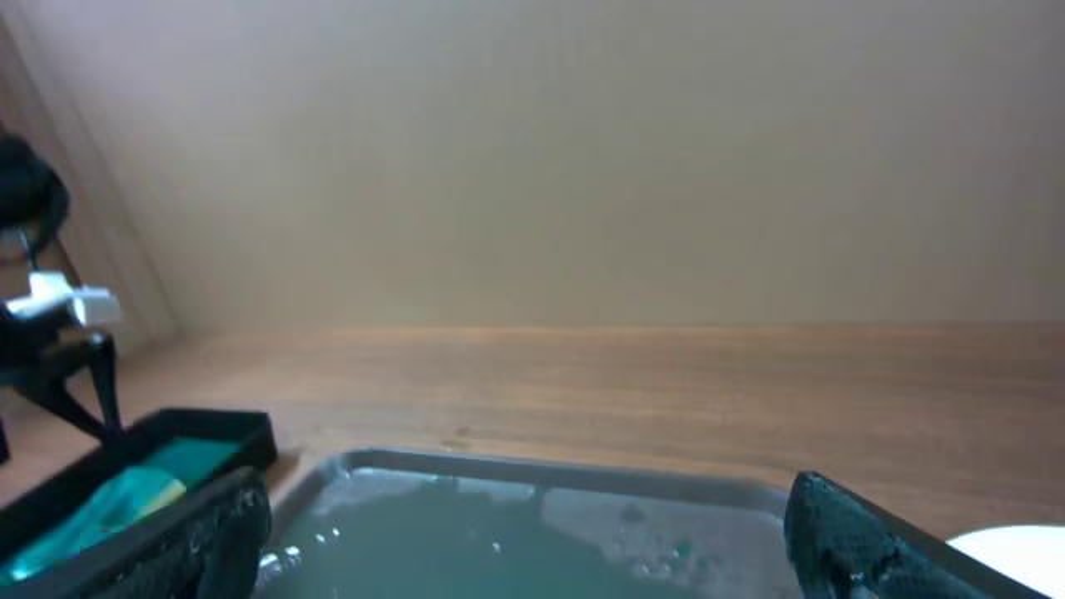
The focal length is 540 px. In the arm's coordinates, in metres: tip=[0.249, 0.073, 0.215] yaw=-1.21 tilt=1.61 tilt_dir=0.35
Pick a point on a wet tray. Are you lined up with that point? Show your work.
Wet tray: pixel (405, 524)
Spot straight below the gripper: below the picture
Offset right in the picture: about -0.139 m
Offset up in the picture: about 0.242 m
Picture right, in the arm's axes = (cos(yaw), sin(yaw)) = (cos(-1.21), sin(-1.21)) = (0.353, -0.936)
Picture up, in the arm's axes = (-sin(yaw), cos(yaw)) = (0.936, 0.353)
Move = offset right * picture right + offset up * picture up = -0.139 * (0.353, -0.936) + 0.242 * (0.936, 0.353) = (0.177, 0.216) m
New position = tip + move = (0.249, 0.073) + (0.177, 0.216) = (0.426, 0.289) m
Length of the move = sqrt(0.177^2 + 0.216^2) = 0.279 m
Lined up (within 0.02 m)? 0.279 >= 0.02, so no
